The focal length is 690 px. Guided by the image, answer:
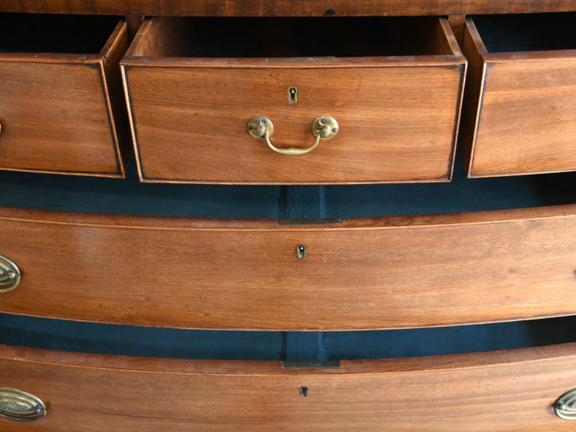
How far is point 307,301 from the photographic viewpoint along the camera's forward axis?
31.2 inches

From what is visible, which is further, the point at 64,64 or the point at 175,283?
the point at 175,283

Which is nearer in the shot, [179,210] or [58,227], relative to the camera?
[58,227]

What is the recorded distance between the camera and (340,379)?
0.82 meters

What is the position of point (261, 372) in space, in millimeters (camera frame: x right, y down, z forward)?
(-32, 189, 818)

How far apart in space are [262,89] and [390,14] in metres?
0.17

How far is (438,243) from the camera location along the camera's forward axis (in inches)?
29.3

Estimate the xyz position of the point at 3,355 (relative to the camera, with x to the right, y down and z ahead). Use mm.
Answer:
(-352, 173, 843)

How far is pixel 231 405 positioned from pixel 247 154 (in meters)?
0.34

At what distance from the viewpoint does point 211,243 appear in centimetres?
74

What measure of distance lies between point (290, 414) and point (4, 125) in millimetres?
478

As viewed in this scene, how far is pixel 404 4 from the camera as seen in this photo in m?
0.71

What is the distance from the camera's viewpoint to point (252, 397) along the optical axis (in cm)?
84

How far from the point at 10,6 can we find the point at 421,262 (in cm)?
52

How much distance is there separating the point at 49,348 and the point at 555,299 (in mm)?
694

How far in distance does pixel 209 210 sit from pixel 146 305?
154 millimetres

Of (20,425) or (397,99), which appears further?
(20,425)

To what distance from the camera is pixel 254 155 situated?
70cm

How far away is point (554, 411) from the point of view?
90cm

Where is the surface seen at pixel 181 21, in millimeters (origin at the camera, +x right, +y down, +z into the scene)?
(-128, -233, 843)

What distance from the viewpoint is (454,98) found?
0.67 meters

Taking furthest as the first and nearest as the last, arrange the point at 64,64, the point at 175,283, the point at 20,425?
the point at 20,425 > the point at 175,283 > the point at 64,64

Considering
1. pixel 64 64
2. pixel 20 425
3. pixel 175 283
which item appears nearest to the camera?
pixel 64 64
